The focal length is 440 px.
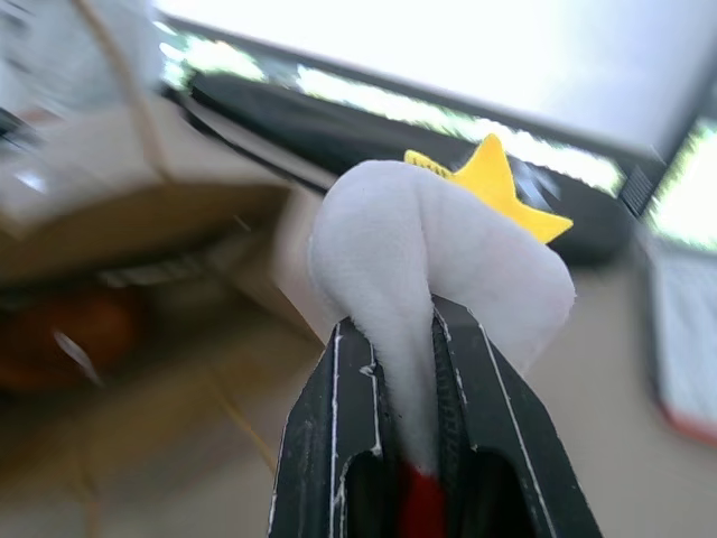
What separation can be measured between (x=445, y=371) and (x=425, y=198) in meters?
0.044

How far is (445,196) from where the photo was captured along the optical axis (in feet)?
0.338

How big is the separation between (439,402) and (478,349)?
1.1 centimetres

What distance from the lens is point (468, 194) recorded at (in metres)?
0.111

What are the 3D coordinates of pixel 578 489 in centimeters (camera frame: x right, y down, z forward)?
(2.9, 2.8, 5.6)

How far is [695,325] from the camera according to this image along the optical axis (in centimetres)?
34.7

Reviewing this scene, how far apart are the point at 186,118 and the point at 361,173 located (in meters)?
0.627

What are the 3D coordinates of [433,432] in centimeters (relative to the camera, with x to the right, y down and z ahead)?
(1.2, 2.5, 6.8)

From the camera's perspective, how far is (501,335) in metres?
0.108

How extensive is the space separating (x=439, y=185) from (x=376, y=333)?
0.046 metres

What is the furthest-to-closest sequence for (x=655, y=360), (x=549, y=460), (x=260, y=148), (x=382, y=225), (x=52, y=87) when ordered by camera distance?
(x=52, y=87) > (x=260, y=148) > (x=655, y=360) > (x=382, y=225) > (x=549, y=460)

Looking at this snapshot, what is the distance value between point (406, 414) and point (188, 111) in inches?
27.33

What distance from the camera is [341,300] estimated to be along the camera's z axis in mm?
81

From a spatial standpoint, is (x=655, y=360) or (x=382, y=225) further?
(x=655, y=360)

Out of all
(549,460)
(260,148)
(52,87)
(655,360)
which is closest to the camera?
(549,460)

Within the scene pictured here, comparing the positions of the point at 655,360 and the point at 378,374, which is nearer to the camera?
the point at 378,374

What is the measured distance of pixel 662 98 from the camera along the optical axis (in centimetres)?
61.9

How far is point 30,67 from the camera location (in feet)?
2.699

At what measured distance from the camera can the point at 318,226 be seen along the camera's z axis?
0.294 ft

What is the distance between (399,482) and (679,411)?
331mm

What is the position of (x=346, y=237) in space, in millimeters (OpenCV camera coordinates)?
(-1, -6, 84)

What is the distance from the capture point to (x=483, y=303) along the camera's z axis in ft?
0.347
